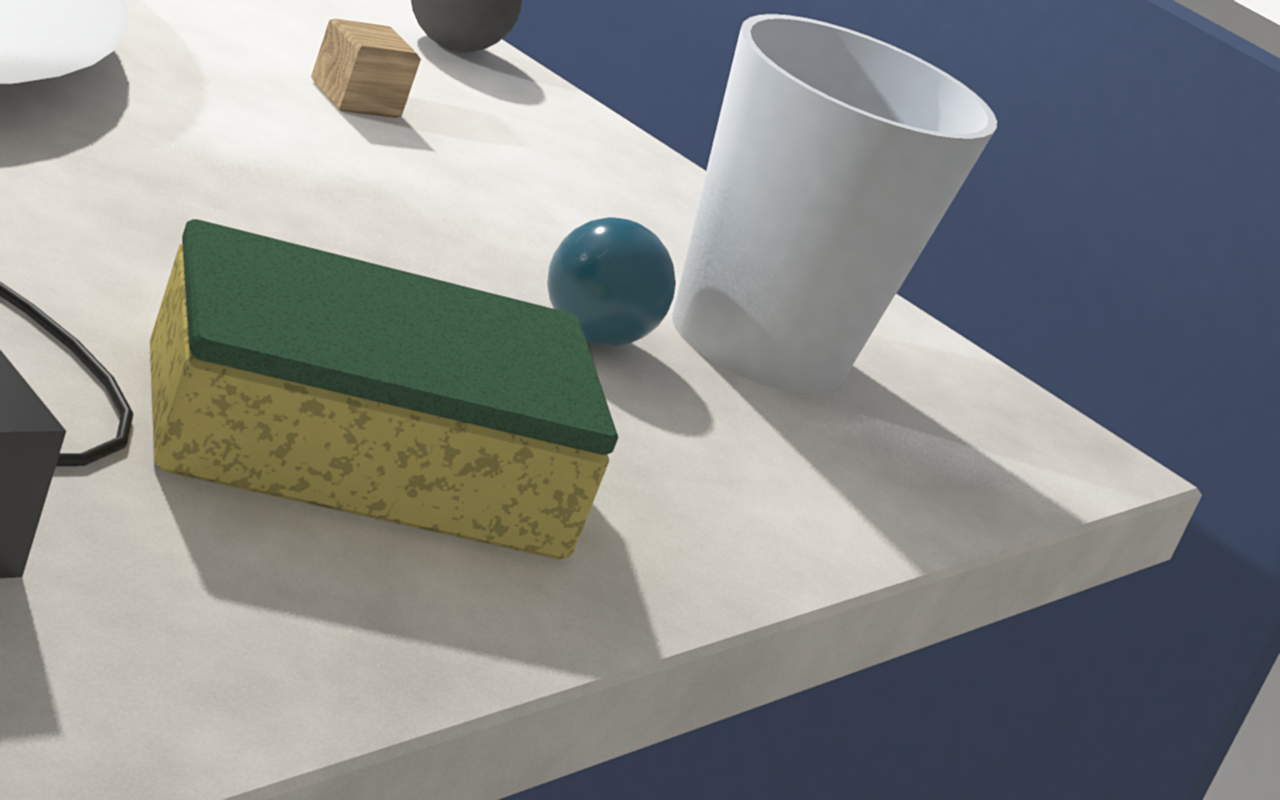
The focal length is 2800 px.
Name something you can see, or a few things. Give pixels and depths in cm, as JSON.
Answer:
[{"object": "block", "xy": [365, 68], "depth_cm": 96.5}, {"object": "ball", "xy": [612, 280], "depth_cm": 84.5}]

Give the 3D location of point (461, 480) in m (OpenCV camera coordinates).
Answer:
(-0.046, 0.021, 0.717)

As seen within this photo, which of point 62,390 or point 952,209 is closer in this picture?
point 62,390

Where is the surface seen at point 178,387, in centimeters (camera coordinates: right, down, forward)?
(-11.4, -0.3, 69.4)

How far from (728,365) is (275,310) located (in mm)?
211

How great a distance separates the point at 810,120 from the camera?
2.765 feet

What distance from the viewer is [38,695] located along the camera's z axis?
23.59 inches

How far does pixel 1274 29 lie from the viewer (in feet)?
17.139

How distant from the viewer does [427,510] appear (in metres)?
0.720

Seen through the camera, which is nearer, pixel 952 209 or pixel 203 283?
pixel 203 283

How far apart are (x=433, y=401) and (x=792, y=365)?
0.206 metres

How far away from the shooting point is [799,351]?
88.2cm

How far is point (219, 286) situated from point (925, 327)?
33.9 cm

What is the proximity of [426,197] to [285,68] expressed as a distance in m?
0.096

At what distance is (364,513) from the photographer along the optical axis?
2.354 feet

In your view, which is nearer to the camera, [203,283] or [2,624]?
[2,624]

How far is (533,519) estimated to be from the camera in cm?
72.6

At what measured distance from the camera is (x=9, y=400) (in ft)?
2.052
